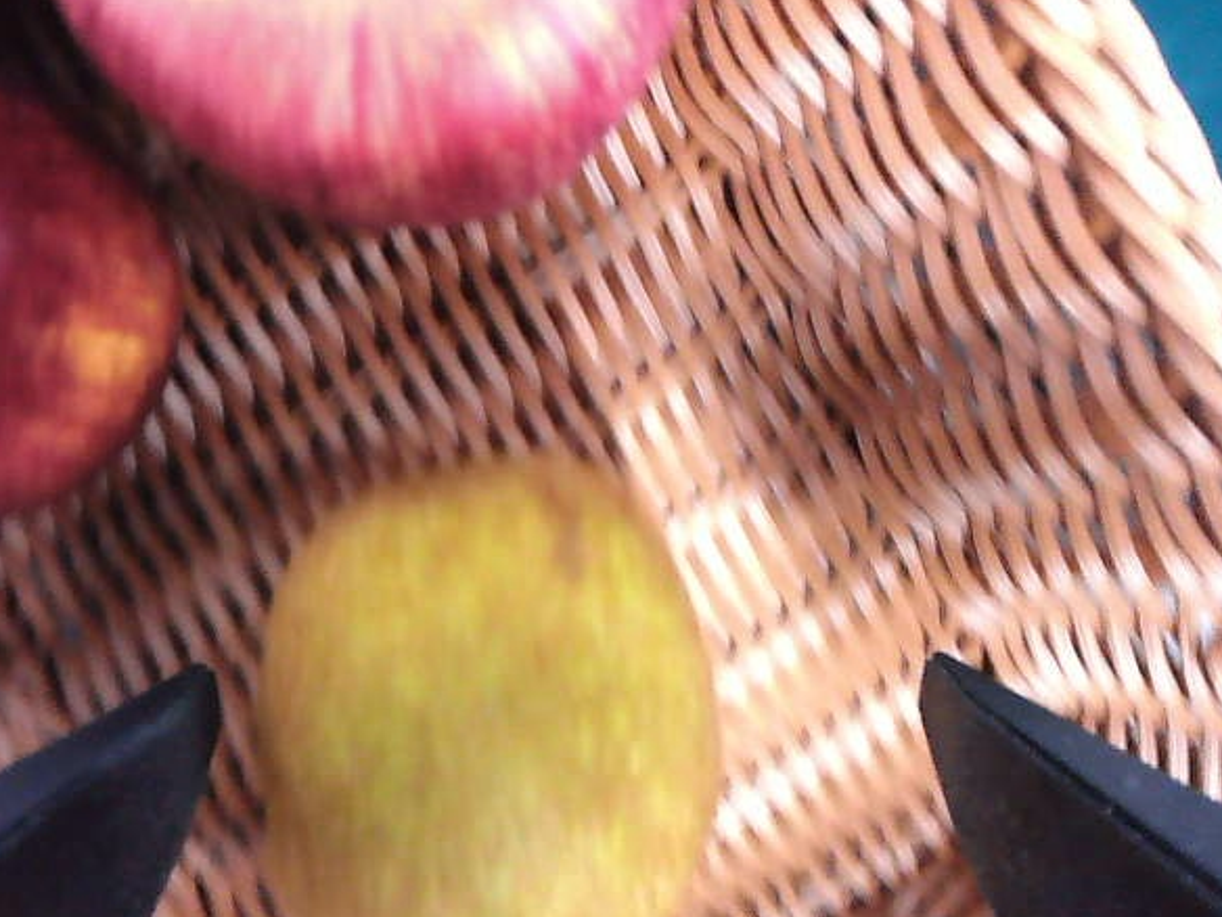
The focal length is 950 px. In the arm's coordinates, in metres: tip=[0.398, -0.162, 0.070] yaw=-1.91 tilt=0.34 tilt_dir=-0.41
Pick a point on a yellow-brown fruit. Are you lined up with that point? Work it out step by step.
Yellow-brown fruit: at (490, 710)
Where the gripper would land: (582, 686)
Gap right in the picture ≈ -0.011 m
Gap up in the picture ≈ 0.000 m
Picture right, in the arm's axes = (cos(yaw), sin(yaw)) = (cos(-1.91), sin(-1.91)) = (-0.333, -0.943)
Picture up, in the arm's axes = (-sin(yaw), cos(yaw)) = (0.943, -0.333)
Move = gap right * picture right + gap up * picture up = -0.011 * (-0.333, -0.943) + 0.000 * (0.943, -0.333) = (0.004, 0.010) m
New position = tip + move = (0.398, -0.162) + (0.004, 0.010) = (0.402, -0.152) m
Length of the move = sqrt(0.004^2 + 0.010^2) = 0.011 m
Lined up (within 0.02 m)? 0.011 < 0.02, so yes
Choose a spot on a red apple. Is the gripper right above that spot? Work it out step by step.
Red apple: at (373, 61)
Where the gripper would land: (582, 686)
Gap right in the picture ≈ -0.019 m
Gap up in the picture ≈ 0.065 m
Picture right, in the arm's axes = (cos(yaw), sin(yaw)) = (cos(-1.91), sin(-1.91)) = (-0.333, -0.943)
Picture up, in the arm's axes = (-sin(yaw), cos(yaw)) = (0.943, -0.333)
Move = gap right * picture right + gap up * picture up = -0.019 * (-0.333, -0.943) + 0.065 * (0.943, -0.333) = (0.068, -0.004) m
New position = tip + move = (0.398, -0.162) + (0.068, -0.004) = (0.466, -0.166) m
Length of the move = sqrt(0.068^2 + (-0.004)^2) = 0.068 m
Lined up (within 0.02 m)? 0.068 >= 0.02, so no
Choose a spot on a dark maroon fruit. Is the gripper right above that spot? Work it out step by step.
Dark maroon fruit: at (5, 310)
Where the gripper would land: (582, 686)
Gap right in the picture ≈ -0.062 m
Gap up in the picture ≈ 0.046 m
Picture right, in the arm's axes = (cos(yaw), sin(yaw)) = (cos(-1.91), sin(-1.91)) = (-0.333, -0.943)
Picture up, in the arm's axes = (-sin(yaw), cos(yaw)) = (0.943, -0.333)
Move = gap right * picture right + gap up * picture up = -0.062 * (-0.333, -0.943) + 0.046 * (0.943, -0.333) = (0.064, 0.043) m
New position = tip + move = (0.398, -0.162) + (0.064, 0.043) = (0.462, -0.119) m
Length of the move = sqrt(0.064^2 + 0.043^2) = 0.077 m
Lined up (within 0.02 m)? 0.077 >= 0.02, so no
